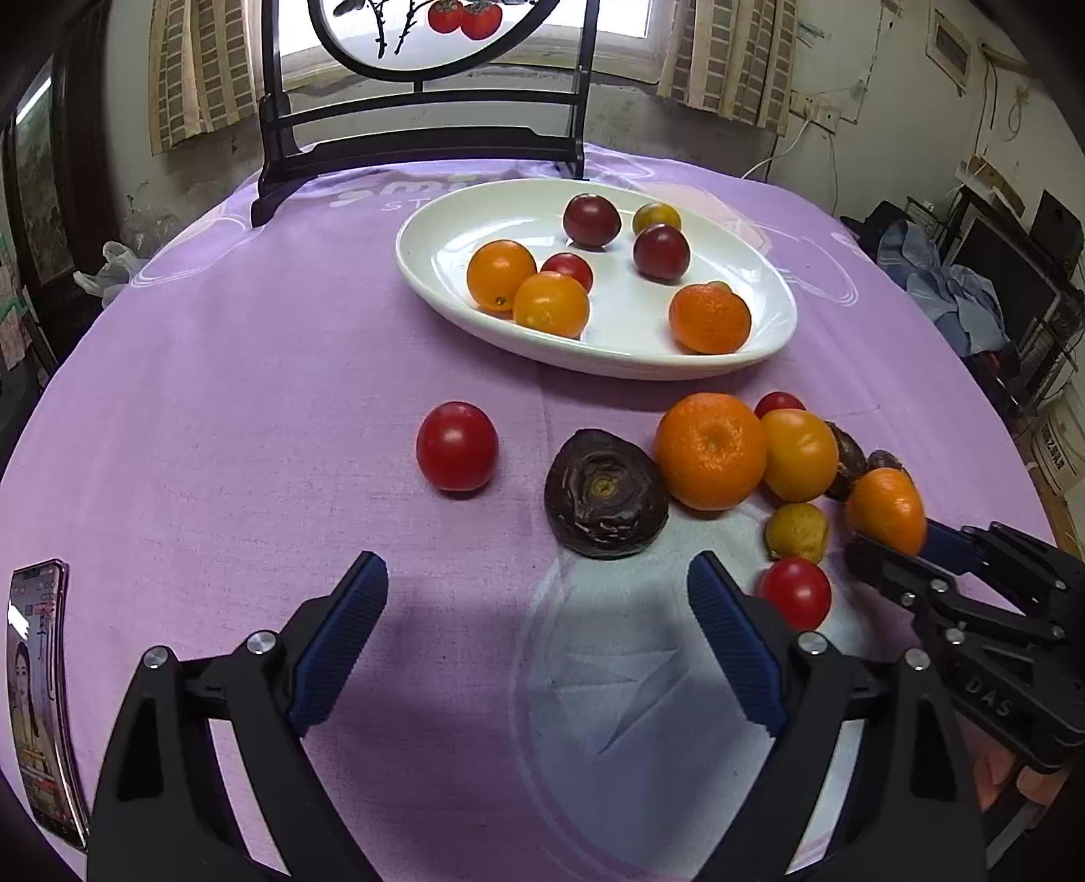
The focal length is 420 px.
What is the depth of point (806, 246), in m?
0.354
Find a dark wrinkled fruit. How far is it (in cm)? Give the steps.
Pixel: (604, 494)
Opposite edges: (549, 471), (663, 526)
Span in the image = sqrt((663 - 549)^2 + (526 - 471)^2) = 127 px
True span ≈ 4.5 cm
Depth = focal length * true span / span in the image = 420 * 4.5 / 127 = 14.9 cm
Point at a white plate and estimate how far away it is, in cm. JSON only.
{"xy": [627, 338], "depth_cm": 21.3}
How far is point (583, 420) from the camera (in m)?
0.184
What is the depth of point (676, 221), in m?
0.277
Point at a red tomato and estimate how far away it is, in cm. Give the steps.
Pixel: (458, 436)
Opposite edges: (457, 401), (457, 491)
Span in the image = 491 - 401 = 90 px
True span ≈ 3.2 cm
Depth = focal length * true span / span in the image = 420 * 3.2 / 90 = 14.9 cm
